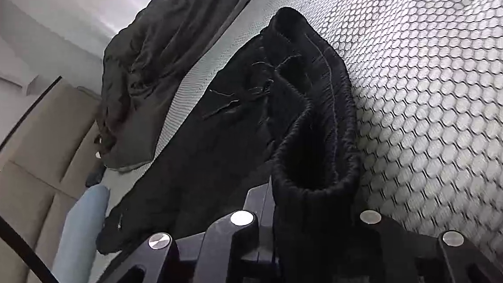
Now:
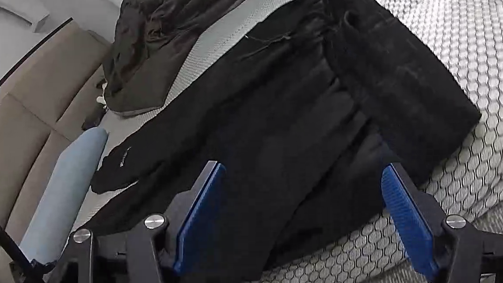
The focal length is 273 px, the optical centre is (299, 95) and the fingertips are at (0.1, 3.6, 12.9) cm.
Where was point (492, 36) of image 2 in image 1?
[460, 51]
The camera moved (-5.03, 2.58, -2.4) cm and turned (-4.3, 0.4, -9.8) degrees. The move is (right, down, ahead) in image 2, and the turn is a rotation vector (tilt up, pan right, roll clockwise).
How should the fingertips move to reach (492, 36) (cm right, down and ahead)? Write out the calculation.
Same point in image 1: (460, 51)
Lens distortion: too large to triangulate
Depth by eye ≈ 18.7 cm
Right of the camera ≈ 16.5 cm
Down from the camera ≈ -5.1 cm
Offset = (right, down, depth) - fingertips = (16.5, -5.1, 18.7) - (0.1, 3.6, 12.9) = (16.4, -8.7, 5.8) cm
Would the fingertips close on that exact spot? no
